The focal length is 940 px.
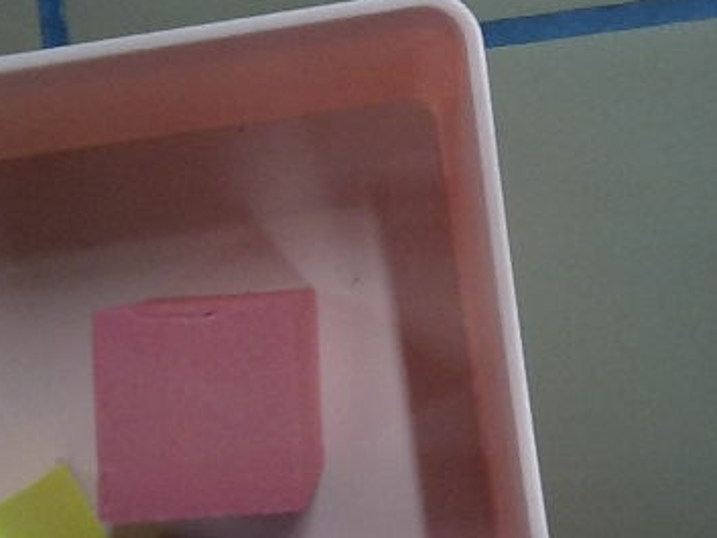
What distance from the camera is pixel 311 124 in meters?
0.341

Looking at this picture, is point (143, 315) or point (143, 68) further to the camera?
point (143, 315)

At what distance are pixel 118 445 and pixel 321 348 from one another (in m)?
0.083

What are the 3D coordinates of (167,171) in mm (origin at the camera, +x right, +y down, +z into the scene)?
(-70, -36, 346)

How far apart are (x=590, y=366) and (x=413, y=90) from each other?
0.118 metres

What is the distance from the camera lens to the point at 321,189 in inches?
13.46

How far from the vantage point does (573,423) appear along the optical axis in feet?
1.115

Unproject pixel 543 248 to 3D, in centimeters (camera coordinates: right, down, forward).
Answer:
(6.7, -0.7, 33.9)

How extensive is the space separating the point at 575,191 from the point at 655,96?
45 millimetres

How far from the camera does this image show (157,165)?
0.347 metres

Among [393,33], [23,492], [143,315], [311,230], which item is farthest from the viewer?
[311,230]

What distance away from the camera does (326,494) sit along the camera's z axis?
34.6 centimetres

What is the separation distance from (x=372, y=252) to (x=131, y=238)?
0.088 metres

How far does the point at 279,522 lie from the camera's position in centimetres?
34.7

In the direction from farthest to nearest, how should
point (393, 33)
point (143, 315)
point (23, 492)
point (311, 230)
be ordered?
point (311, 230) → point (23, 492) → point (143, 315) → point (393, 33)

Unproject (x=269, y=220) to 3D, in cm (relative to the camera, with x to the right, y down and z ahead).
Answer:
(-3.2, -1.8, 34.4)

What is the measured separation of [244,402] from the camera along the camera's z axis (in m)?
0.287

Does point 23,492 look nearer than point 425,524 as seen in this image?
Yes

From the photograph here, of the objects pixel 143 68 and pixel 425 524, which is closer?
pixel 143 68

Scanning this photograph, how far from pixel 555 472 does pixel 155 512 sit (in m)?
0.141

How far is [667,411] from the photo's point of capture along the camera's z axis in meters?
0.337

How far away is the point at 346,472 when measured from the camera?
0.345 metres
